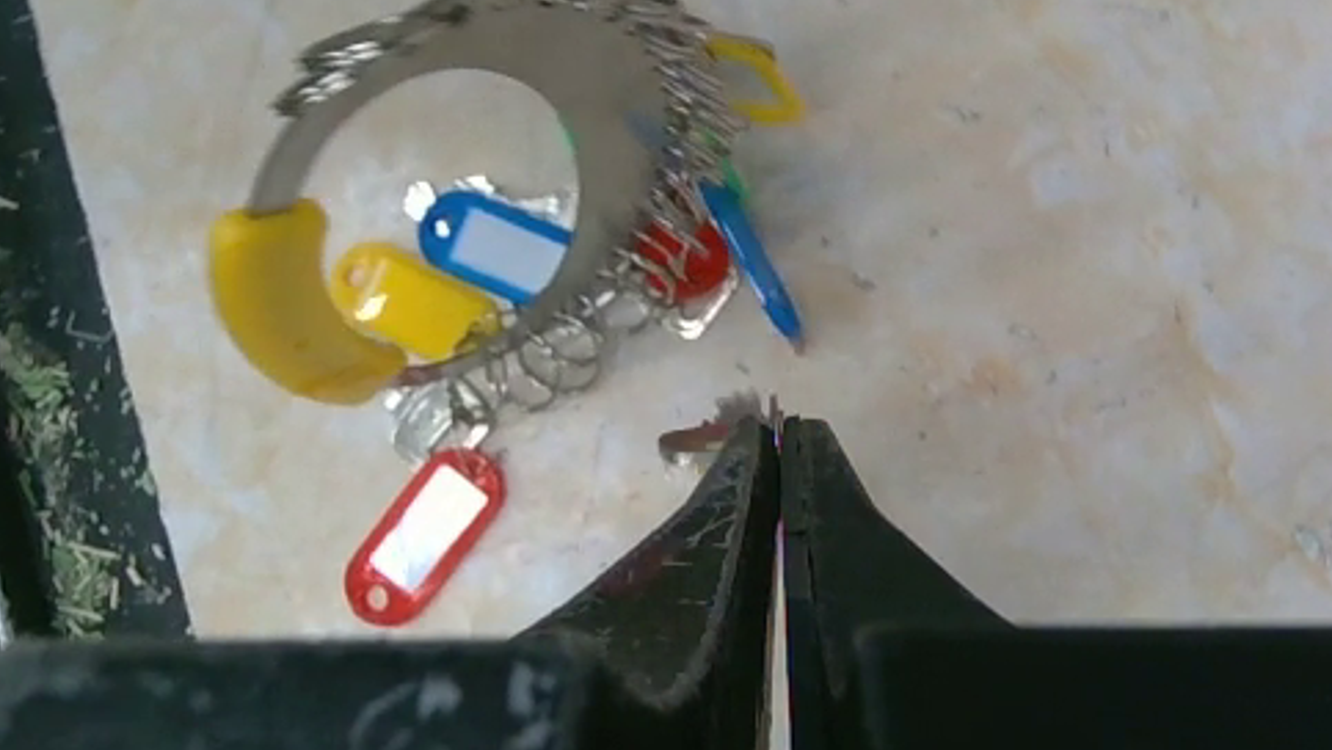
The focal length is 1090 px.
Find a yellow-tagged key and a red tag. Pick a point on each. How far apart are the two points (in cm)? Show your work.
Yellow-tagged key: pixel (390, 293), depth ~ 28.0 cm
Red tag: pixel (450, 500), depth ~ 26.9 cm
Difference across the image ~ 5.5 cm
Depth difference = 28.0 - 26.9 = 1.1 cm
Distance = sqrt(difference across the image**2 + depth difference**2) = sqrt(5.5**2 + 1.1**2) = 5.6 cm
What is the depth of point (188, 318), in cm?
28.1
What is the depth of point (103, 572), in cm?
28.4
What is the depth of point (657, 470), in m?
0.271
